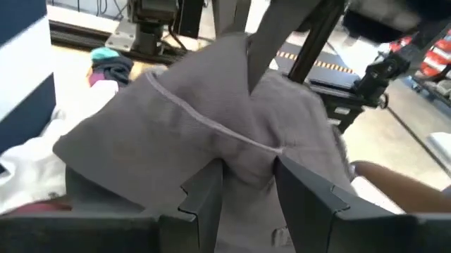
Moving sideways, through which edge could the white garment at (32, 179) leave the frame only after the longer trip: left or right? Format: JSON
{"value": "right"}

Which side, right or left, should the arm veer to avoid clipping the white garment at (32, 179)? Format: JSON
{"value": "right"}

